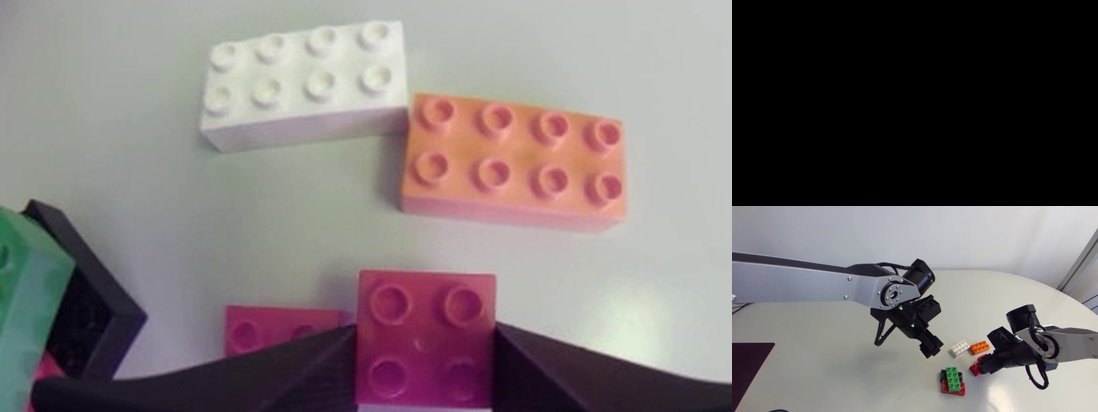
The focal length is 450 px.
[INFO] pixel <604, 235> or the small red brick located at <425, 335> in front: small red brick located at <425, 335>
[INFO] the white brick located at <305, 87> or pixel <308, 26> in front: white brick located at <305, 87>
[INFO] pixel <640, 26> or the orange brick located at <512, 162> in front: orange brick located at <512, 162>
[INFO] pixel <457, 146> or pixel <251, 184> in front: pixel <457, 146>
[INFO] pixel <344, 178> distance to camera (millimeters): 139
